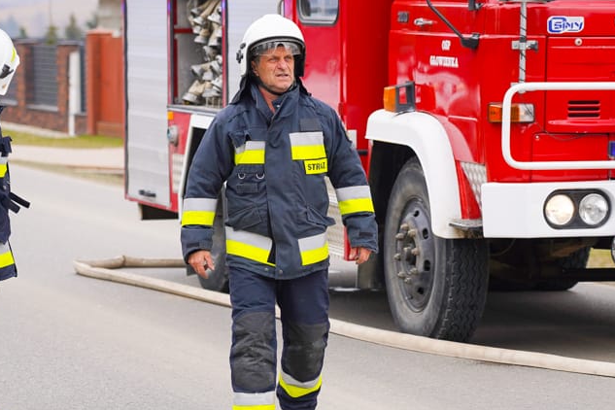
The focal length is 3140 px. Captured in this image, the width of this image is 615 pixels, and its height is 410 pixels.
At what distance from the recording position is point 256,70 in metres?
13.8

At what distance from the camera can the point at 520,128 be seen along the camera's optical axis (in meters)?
16.6

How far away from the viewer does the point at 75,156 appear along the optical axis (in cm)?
5414

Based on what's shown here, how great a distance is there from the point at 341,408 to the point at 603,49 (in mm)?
2655

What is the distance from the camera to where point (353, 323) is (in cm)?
2046

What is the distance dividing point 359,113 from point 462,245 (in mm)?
2358

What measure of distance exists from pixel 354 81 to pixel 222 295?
111 inches

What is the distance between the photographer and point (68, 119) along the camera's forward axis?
228ft

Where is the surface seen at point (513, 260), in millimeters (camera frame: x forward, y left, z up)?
(19394, -1270, -344)

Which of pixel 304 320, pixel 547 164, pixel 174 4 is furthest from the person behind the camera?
pixel 174 4

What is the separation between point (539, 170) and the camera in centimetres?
1660

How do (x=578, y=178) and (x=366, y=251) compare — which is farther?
(x=578, y=178)

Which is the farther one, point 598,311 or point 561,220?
point 598,311

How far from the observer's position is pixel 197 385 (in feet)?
54.0

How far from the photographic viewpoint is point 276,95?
1376 cm

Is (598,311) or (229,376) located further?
(598,311)

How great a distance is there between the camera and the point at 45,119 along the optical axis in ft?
239

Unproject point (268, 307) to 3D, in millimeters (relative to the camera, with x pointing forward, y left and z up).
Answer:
(13515, 167, -441)

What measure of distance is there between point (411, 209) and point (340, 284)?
5974 millimetres

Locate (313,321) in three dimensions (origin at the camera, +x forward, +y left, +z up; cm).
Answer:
(1378, -3, -51)

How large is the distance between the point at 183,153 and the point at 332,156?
412 inches

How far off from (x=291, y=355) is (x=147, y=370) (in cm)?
352

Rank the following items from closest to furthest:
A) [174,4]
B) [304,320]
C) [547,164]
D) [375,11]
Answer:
1. [304,320]
2. [547,164]
3. [375,11]
4. [174,4]
